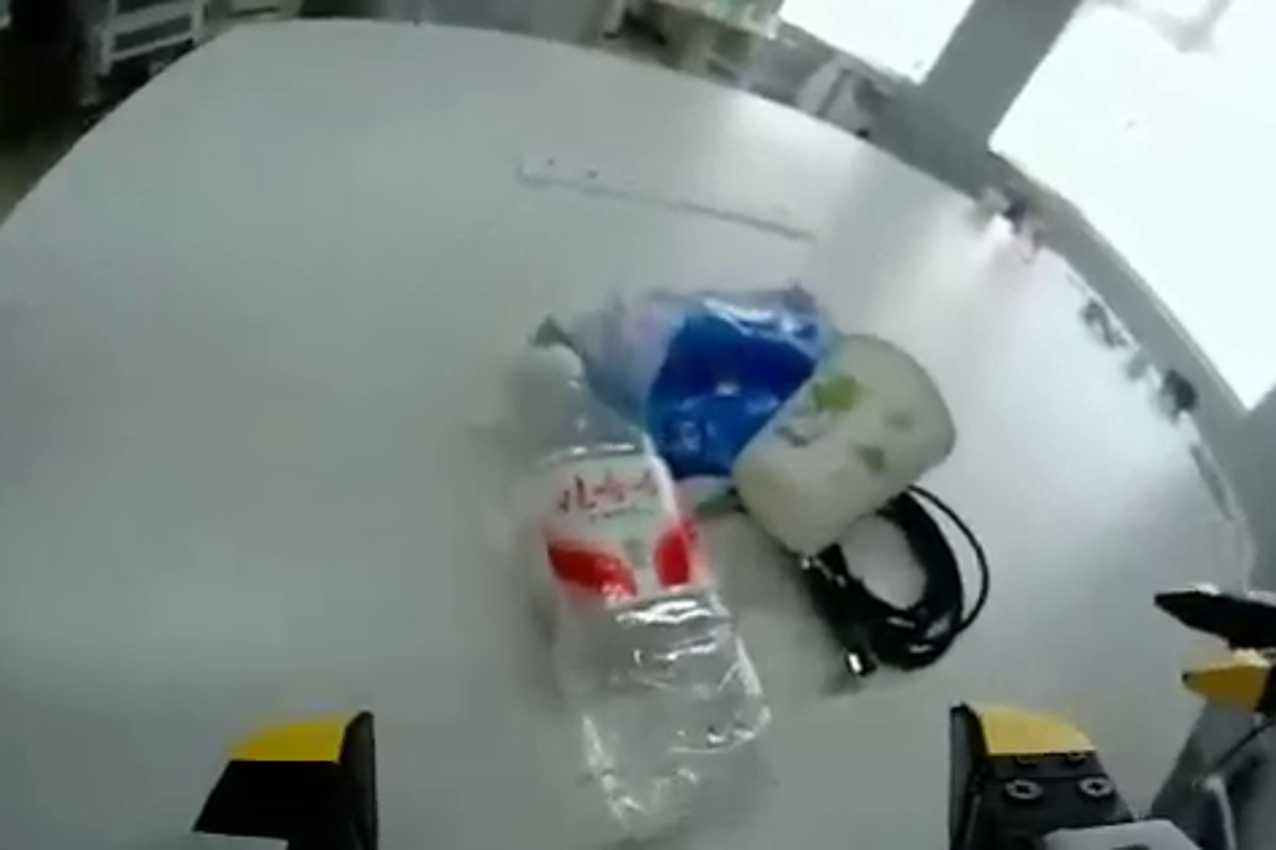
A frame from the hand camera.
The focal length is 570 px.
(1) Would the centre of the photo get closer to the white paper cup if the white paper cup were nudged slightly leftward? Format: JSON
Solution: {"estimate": "yes"}
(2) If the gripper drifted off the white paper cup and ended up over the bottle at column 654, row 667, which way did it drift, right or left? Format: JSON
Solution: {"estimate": "left"}
